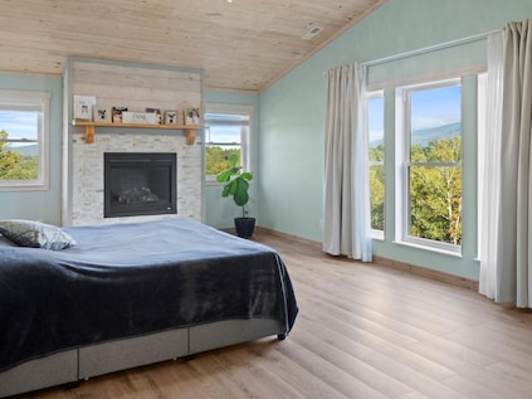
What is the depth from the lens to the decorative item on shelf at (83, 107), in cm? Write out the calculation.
Edge pixels: (85, 95), (85, 120)
Physical size across the view ≈ 30.9 cm
Apparent size = 120 - 95 = 25 px
Focal length ≈ 470 px
Depth = focal length · physical size / apparent size = 470 · 30.9 / 25 = 580.9 cm
